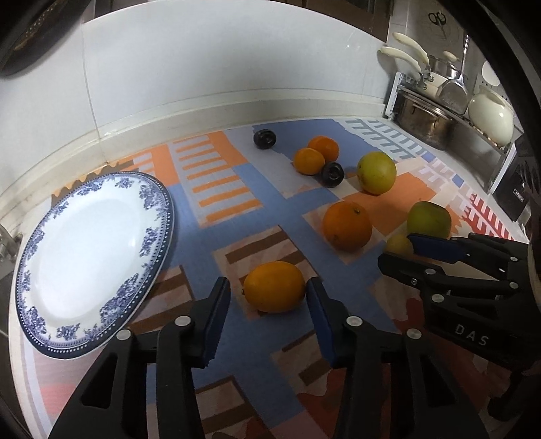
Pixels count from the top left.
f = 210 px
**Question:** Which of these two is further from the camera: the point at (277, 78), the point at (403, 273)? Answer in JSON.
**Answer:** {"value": "point at (277, 78)"}

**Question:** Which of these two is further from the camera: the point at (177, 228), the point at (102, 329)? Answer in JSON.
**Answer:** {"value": "point at (177, 228)"}

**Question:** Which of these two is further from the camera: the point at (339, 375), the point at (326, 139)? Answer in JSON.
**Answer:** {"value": "point at (326, 139)"}

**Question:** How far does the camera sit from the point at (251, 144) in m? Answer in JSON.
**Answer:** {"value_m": 0.275}

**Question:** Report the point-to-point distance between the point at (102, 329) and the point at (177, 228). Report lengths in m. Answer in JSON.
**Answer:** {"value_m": 0.105}

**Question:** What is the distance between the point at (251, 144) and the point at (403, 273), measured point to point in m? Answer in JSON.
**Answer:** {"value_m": 0.247}

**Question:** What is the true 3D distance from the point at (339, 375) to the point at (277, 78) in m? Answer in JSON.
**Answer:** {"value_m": 0.425}

